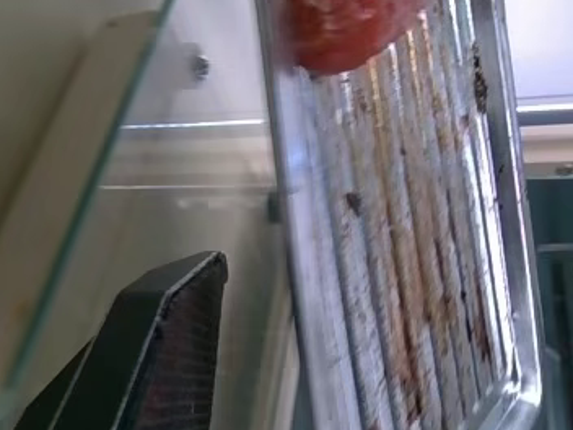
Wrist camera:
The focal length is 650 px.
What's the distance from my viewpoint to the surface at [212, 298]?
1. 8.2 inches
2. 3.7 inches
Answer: 2
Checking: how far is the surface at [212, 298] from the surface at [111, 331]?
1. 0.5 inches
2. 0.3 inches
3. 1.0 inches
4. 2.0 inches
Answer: 3
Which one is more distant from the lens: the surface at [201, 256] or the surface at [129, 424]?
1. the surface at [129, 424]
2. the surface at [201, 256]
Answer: 2
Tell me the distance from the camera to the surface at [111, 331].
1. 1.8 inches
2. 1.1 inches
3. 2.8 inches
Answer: 3
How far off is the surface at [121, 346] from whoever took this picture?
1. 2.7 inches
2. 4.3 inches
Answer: 1
